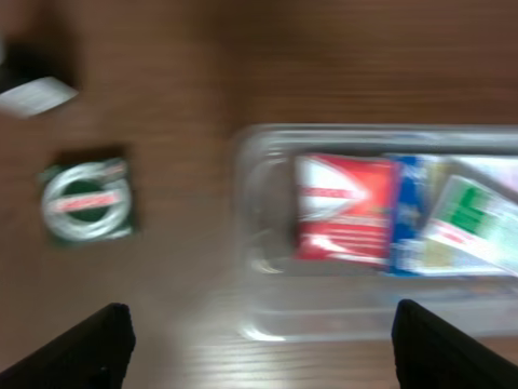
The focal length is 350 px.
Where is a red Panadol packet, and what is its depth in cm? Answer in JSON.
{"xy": [345, 183], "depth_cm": 25.9}
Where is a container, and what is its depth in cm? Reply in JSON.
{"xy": [310, 300], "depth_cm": 31.6}
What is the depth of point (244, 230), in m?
0.308
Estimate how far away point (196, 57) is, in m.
0.297
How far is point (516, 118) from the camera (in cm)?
32.5
